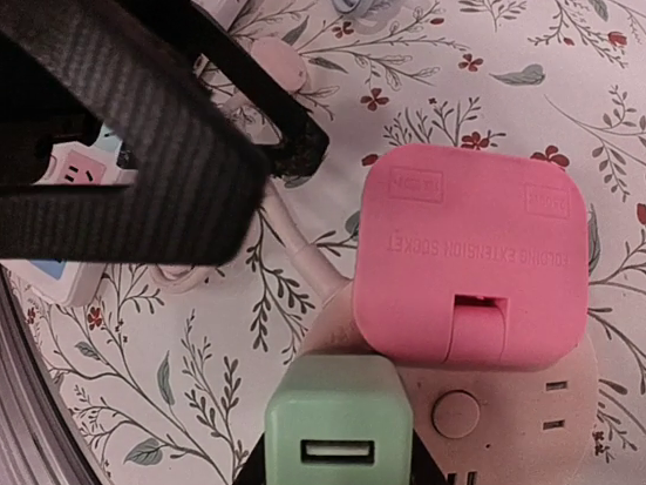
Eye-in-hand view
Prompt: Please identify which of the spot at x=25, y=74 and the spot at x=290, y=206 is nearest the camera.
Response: spot at x=25, y=74

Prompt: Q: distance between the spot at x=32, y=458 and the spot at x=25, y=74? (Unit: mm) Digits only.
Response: 291

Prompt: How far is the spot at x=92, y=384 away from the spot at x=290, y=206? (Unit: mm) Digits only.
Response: 169

